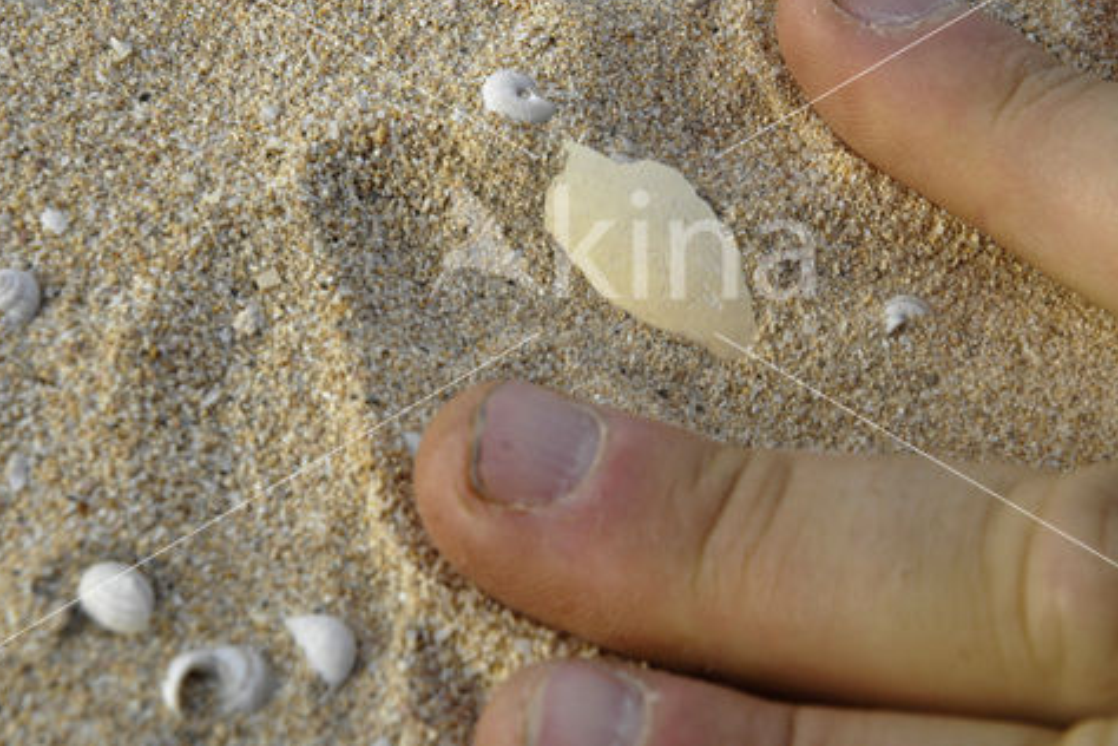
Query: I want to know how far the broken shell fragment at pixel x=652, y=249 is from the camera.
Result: 0.162 m
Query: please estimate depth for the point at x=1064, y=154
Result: 0.162 m
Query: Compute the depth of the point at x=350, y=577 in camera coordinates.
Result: 0.142 m
